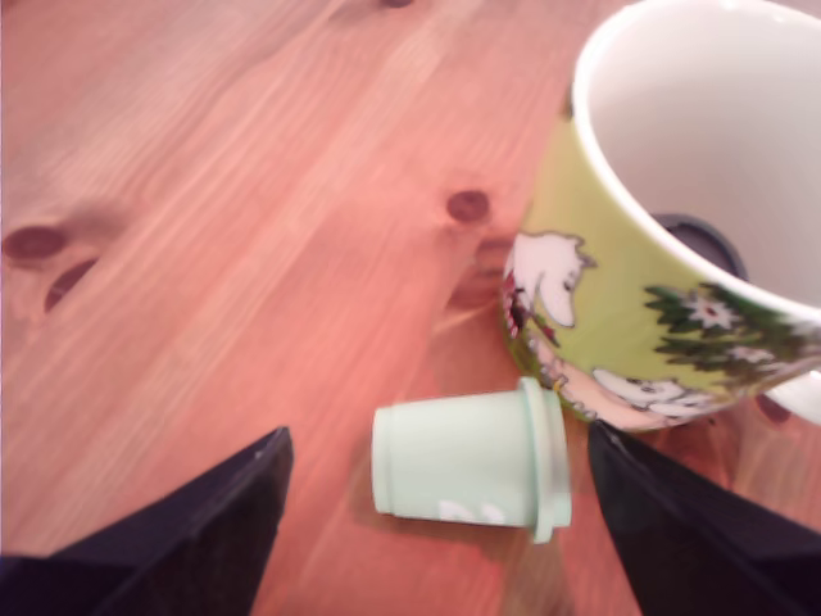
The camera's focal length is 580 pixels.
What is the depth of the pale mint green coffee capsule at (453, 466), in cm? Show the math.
Real size ≈ 4.3 cm
Edge pixels: (371, 472), (567, 458)
Size in pixels = √((567 - 371)² + (472 - 458)²) = 196 px
Distance from the camera = focal length × real size / size in pixels = 580 × 4.3 / 196 = 12.7 cm
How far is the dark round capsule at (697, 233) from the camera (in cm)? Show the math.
Real size ≈ 2.1 cm
Edge pixels: (671, 214), (746, 270)
Size in pixels = √((746 - 671)² + (270 - 214)²) = 94 px
Distance from the camera = focal length × real size / size in pixels = 580 × 2.1 / 94 = 13.0 cm
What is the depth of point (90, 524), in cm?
13.4
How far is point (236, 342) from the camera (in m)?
0.159
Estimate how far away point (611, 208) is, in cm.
9.9
